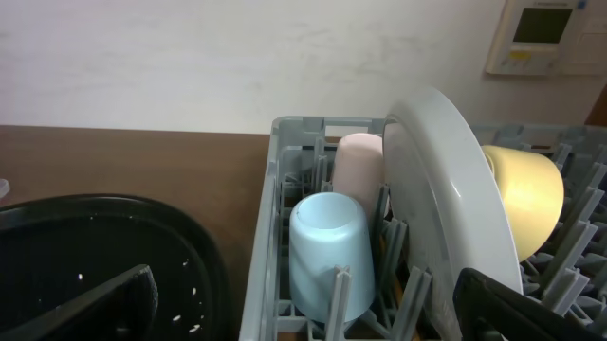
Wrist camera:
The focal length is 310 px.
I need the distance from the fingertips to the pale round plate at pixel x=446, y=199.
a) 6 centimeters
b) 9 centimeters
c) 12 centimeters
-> b)
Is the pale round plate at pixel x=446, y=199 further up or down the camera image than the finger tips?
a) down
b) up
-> b)
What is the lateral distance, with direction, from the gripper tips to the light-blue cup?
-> 2 centimeters right
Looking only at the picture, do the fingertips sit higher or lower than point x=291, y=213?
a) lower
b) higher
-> a)
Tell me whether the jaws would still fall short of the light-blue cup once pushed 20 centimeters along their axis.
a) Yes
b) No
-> b)
